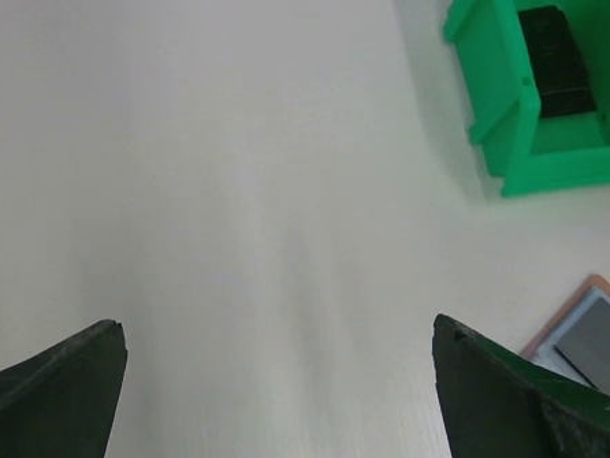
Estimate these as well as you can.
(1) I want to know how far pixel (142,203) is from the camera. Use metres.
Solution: 0.363 m
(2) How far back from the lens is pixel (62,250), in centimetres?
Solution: 34.5 cm
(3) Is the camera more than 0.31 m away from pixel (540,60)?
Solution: Yep
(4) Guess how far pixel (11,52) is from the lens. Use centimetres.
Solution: 38.6 cm
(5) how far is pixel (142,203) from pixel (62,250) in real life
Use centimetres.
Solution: 6.2 cm
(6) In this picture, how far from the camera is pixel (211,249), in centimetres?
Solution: 35.9 cm
